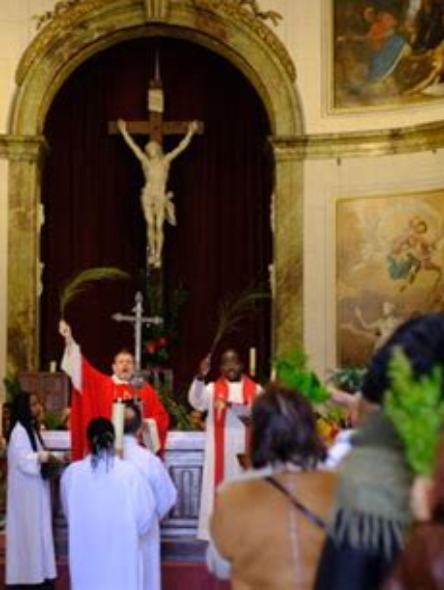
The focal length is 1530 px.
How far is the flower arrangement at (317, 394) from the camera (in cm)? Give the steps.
Opposite edges: (278, 355), (340, 430)
Actual size ≈ 34.6 cm
Size in pixels = √((340 − 278)² + (430 − 355)²) = 97 px
Distance from the camera = focal length × actual size / size in pixels = 1530 × 34.6 / 97 = 545.8 cm
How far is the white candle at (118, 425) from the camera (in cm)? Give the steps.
Opposite edges: (119, 401), (116, 455)
Actual size ≈ 31.8 cm
Size in pixels = √((119 − 116)² + (455 − 401)²) = 54 px
Distance from the camera = focal length × actual size / size in pixels = 1530 × 31.8 / 54 = 901.0 cm
